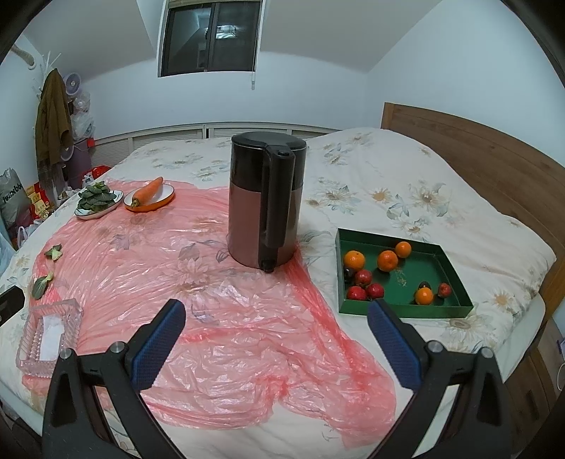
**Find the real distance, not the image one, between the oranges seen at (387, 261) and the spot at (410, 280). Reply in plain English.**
Straight-line distance, the oranges seen at (387, 261) to the spot at (410, 280): 2.8 inches.

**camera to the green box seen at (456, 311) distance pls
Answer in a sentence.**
From the lens, the green box seen at (456, 311) is about 11.6 inches away.

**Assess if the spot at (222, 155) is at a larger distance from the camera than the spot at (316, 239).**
Yes.

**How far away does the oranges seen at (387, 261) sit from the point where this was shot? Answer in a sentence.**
In this image, the depth of the oranges seen at (387, 261) is roughly 15.7 inches.

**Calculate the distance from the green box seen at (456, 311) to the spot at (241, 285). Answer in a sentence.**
Going straight from the green box seen at (456, 311) to the spot at (241, 285) covers 16.3 inches.

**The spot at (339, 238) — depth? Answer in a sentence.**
The spot at (339, 238) is at a depth of 17.9 inches.

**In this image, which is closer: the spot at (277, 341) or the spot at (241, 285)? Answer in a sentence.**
Of the spot at (277, 341) and the spot at (241, 285), the one in front from the camera's view is the spot at (277, 341).

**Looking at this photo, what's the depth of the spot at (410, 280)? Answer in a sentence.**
The spot at (410, 280) is at a depth of 15.4 inches.

